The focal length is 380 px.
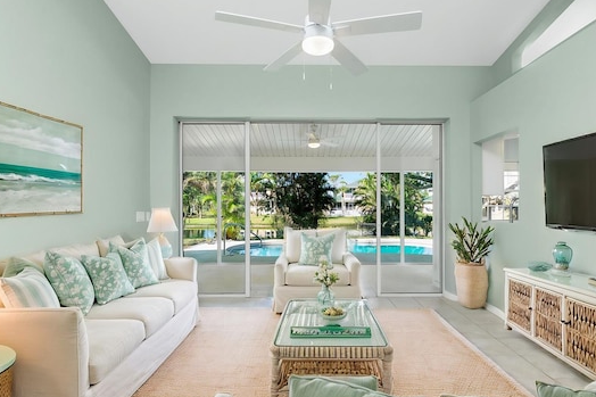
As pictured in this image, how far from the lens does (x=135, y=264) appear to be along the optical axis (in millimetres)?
3609

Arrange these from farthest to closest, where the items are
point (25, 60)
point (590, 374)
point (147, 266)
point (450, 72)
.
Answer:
1. point (450, 72)
2. point (147, 266)
3. point (25, 60)
4. point (590, 374)

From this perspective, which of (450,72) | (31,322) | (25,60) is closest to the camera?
(31,322)

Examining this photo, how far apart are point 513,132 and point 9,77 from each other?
487 centimetres

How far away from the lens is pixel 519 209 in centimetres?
421

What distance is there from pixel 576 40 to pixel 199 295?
5273mm

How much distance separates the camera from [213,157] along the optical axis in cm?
579

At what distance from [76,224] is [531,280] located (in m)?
4.22

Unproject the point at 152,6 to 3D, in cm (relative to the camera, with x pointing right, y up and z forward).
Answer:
(-158, 210, 435)

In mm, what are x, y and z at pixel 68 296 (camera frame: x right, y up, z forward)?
(-1593, -685, 2729)

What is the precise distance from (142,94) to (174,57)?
67cm

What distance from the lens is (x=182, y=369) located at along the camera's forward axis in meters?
3.04

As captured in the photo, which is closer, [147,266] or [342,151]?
[147,266]

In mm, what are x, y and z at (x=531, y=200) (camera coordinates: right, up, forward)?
(2487, -25, 3970)

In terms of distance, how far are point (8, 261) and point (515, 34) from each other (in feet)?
18.1

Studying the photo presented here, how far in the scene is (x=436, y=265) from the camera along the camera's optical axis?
5.72m

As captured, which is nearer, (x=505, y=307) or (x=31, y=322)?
(x=31, y=322)

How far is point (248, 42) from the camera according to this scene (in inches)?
194

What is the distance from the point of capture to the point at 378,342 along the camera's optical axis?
248 cm

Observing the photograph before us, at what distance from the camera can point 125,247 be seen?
384 cm

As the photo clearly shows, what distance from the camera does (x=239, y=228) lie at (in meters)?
5.71

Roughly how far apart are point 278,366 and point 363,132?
398 centimetres

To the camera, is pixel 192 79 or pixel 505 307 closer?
pixel 505 307
